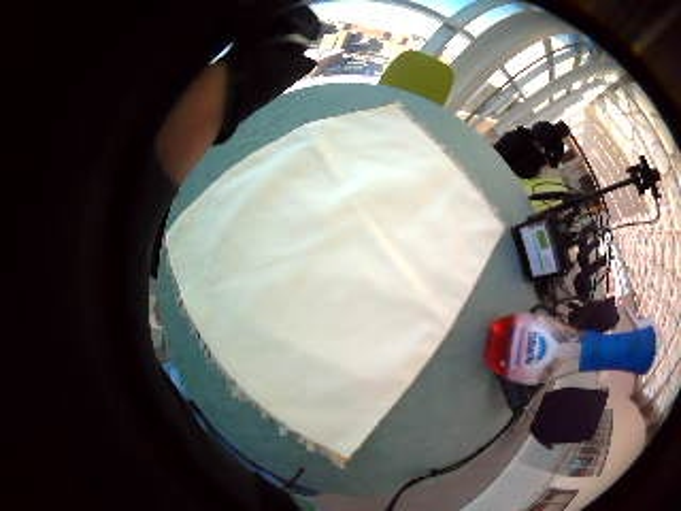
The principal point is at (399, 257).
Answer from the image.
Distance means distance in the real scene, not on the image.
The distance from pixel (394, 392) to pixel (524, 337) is 7.2 inches.
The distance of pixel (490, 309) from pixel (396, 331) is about 6.6 inches.
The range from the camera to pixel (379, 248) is 7.6 inches.
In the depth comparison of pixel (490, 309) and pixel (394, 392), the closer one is pixel (394, 392).
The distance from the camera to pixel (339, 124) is 8.6 inches.
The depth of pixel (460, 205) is 10.8 inches.
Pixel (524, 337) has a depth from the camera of 7.2 inches.
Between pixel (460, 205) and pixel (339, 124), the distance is 9.7 inches.
